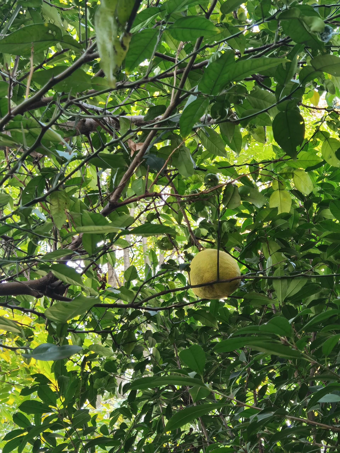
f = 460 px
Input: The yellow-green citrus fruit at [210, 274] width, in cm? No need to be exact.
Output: 10cm, roughly.
